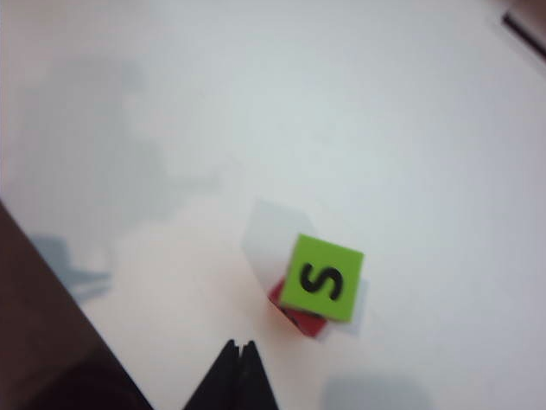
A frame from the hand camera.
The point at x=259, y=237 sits 38.3 cm from the camera.
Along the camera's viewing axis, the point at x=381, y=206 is 39.7 cm out.
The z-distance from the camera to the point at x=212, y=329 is 35.8 cm.
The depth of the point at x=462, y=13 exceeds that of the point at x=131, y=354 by 11.4 cm.
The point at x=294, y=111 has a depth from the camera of 42.1 cm.
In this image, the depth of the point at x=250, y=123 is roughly 41.6 cm.
